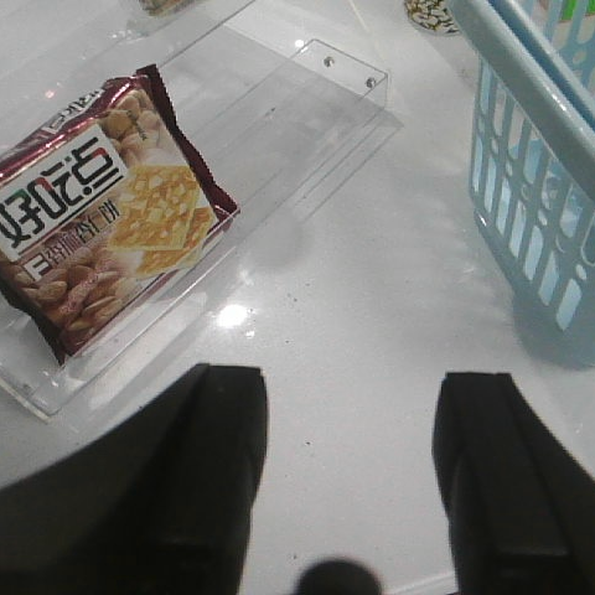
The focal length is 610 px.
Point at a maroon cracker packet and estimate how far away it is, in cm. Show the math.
Pixel: (104, 203)
Opposite edges: (37, 130), (150, 293)
Apparent span = sqrt((150 - 37)^2 + (293 - 130)^2) = 198 px
True span: about 11.5 cm
Depth = focal length * true span / apparent span = 610 * 11.5 / 198 = 35.4 cm
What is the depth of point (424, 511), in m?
0.34
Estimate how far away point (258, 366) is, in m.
0.39
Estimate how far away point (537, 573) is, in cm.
7.1
